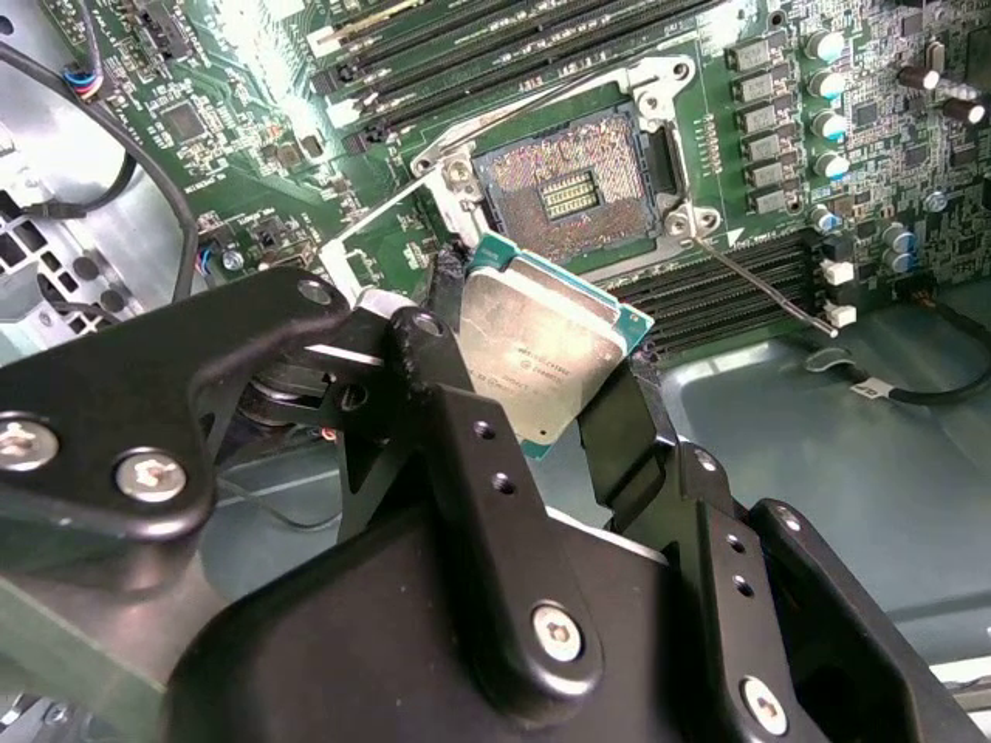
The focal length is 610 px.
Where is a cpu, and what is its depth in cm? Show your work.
Position in the image: (545, 358)
Endpoints: (460, 312), (599, 390)
Size in pixels = √((599 − 460)² + (390 − 312)²) = 159 px
True size ≈ 4.0 cm
Distance = focal length × true size / size in pixels = 610 × 4.0 / 159 = 15.3 cm
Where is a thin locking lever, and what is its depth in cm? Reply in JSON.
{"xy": [781, 301], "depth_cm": 24.8}
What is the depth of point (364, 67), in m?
0.201
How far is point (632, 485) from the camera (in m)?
0.129
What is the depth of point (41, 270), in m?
0.239
